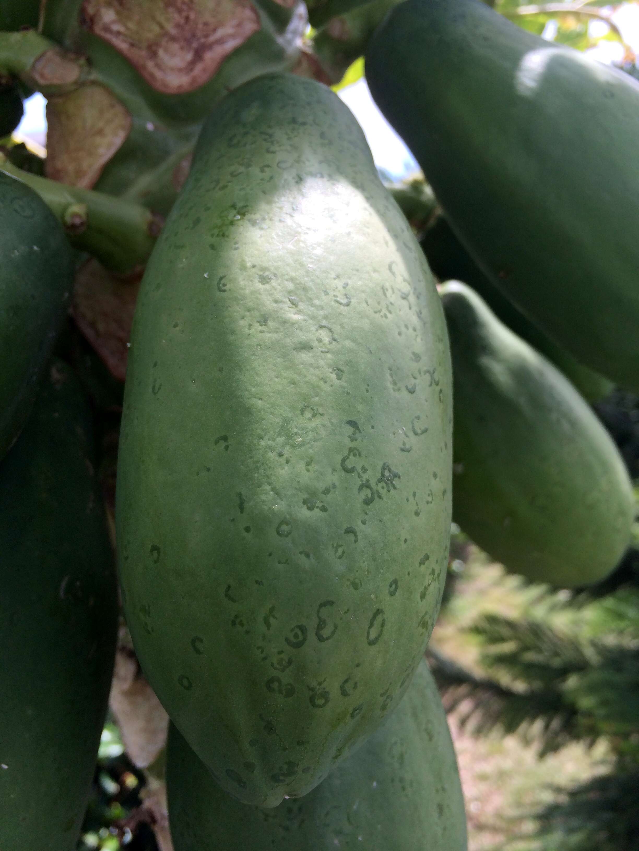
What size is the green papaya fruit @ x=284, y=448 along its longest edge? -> 25.0 cm
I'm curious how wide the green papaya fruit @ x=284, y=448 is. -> 11.3 cm
